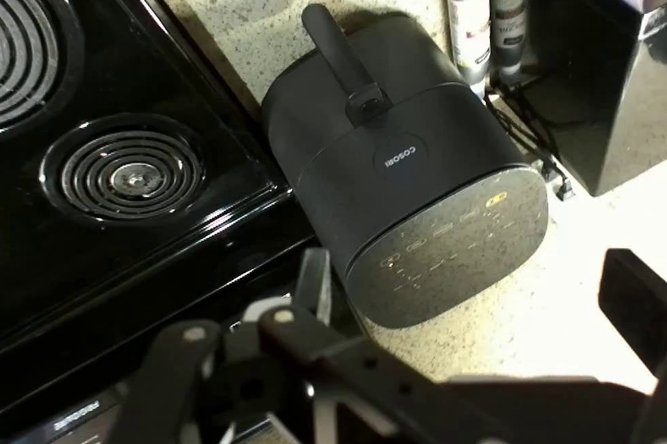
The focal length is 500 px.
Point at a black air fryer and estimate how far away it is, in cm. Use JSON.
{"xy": [421, 191], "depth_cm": 47.1}
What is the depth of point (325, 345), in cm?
10.0
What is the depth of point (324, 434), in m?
0.100
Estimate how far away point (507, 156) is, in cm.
48.8
